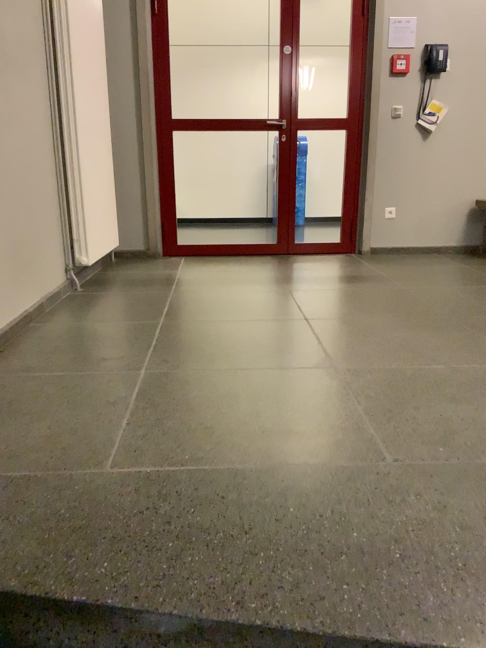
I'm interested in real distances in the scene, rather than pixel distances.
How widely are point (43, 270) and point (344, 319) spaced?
1.59 metres

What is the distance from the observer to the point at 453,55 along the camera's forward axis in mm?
4254

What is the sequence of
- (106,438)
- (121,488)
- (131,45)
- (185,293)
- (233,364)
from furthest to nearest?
1. (131,45)
2. (185,293)
3. (233,364)
4. (106,438)
5. (121,488)

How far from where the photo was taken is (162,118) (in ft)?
14.0

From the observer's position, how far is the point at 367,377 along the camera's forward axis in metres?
1.94

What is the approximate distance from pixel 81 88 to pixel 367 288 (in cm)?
215

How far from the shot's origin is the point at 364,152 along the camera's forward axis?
4.38 m

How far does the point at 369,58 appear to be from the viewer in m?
4.20

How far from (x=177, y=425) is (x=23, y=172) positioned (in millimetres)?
1653

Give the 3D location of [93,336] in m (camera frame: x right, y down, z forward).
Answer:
(-0.66, 0.09, 2.40)

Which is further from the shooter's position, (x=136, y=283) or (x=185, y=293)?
(x=136, y=283)

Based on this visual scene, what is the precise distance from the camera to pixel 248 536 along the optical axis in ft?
3.63

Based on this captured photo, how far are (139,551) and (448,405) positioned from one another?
108 cm

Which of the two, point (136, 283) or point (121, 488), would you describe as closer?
point (121, 488)

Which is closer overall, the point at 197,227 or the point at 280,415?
the point at 280,415

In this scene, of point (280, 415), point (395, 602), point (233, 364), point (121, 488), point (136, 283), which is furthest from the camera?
point (136, 283)

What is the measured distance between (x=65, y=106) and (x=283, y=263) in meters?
1.92

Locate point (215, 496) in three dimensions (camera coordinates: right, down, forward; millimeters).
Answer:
(-62, 412, 1242)

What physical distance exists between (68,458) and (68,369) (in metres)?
0.67

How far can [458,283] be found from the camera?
3.46 m

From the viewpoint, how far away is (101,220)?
12.2ft

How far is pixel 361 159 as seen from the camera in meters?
4.40

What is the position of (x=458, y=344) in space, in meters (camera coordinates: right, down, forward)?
(0.91, 0.12, 2.27)
